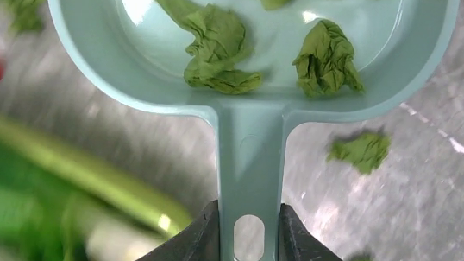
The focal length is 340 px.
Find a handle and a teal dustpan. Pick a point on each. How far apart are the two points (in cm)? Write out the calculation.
Handle: pixel (252, 130), depth: about 13.2 cm
Teal dustpan: pixel (117, 35), depth: about 13.7 cm
Offset across the image: about 6.8 cm
Depth offset = 13.7 - 13.2 = 0.5 cm
Straight-line distance = sqrt(offset across the image^2 + depth offset^2) = sqrt(6.8^2 + 0.5^2) = 6.8 cm
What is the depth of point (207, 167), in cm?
34.9
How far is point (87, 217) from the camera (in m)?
0.292
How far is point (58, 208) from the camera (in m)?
0.272
